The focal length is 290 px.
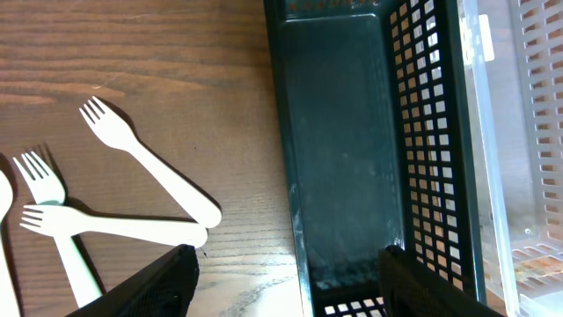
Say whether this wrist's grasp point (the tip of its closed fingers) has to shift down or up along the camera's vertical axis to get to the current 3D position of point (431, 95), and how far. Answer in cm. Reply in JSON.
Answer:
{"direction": "up", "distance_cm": 8.2}

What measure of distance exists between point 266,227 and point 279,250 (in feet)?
0.083

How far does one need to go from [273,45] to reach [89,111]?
18.4cm

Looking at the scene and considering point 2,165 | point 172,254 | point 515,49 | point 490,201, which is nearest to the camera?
point 172,254

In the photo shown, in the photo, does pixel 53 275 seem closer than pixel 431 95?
No

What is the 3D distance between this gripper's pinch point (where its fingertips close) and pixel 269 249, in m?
0.185

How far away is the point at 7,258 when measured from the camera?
252 mm

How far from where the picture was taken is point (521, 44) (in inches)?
10.90

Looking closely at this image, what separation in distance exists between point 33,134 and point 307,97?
0.247 metres

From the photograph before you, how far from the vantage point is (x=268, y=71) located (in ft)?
0.876

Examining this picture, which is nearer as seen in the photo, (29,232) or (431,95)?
(431,95)

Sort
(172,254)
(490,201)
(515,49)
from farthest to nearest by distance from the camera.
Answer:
(515,49)
(490,201)
(172,254)

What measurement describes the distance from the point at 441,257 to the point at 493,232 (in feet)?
0.152

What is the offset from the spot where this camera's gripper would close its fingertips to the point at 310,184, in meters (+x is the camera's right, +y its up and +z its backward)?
(0.025, 0.010, -0.175)

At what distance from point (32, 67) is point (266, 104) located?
208 millimetres

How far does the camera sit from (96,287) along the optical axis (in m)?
0.256

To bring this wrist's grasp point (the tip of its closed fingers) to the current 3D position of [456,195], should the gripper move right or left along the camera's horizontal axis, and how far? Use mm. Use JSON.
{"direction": "right", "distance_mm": 124}

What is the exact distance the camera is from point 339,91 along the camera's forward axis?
269 millimetres

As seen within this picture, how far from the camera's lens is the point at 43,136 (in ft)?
0.826

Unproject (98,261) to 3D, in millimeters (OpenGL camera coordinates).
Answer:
(-170, -93, -259)

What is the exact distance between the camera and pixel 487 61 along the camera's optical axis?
0.922 feet

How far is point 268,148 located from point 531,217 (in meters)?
0.279

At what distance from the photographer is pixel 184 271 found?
0.085 meters

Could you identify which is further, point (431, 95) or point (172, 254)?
point (431, 95)

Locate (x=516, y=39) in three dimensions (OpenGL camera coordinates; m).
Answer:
(0.230, 0.119, -0.280)

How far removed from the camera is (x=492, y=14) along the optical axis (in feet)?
0.920

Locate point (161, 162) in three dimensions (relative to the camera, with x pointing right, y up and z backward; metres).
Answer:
(-0.112, -0.003, -0.260)
